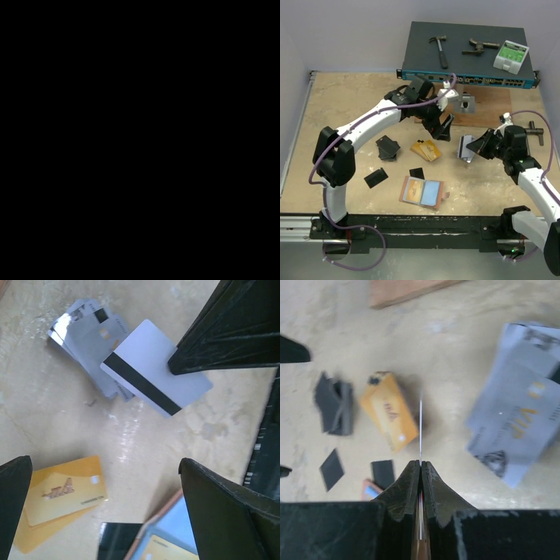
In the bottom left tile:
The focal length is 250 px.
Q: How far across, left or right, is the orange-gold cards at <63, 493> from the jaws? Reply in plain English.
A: About 5.0 cm to the left, I think.
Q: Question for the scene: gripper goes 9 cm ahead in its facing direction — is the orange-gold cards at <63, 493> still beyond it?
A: No.
